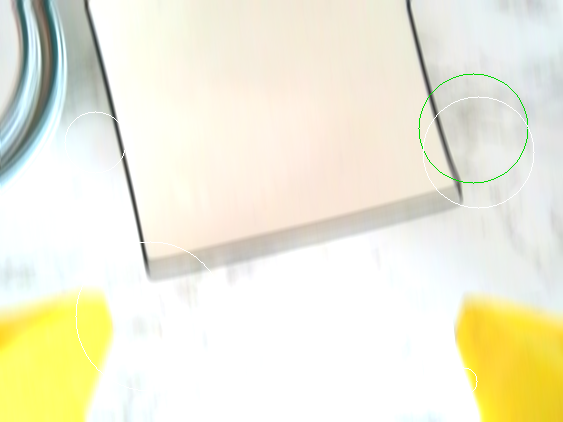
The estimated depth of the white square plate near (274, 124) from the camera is 0.248 meters.
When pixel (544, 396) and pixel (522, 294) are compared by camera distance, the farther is pixel (522, 294).
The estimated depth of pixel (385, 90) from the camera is 0.254 meters.
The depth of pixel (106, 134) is 0.241 meters.
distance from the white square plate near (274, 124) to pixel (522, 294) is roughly 0.227 meters
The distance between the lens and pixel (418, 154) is 0.254 meters.
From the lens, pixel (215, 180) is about 0.245 meters away.
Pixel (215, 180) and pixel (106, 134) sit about 0.083 meters from each other.
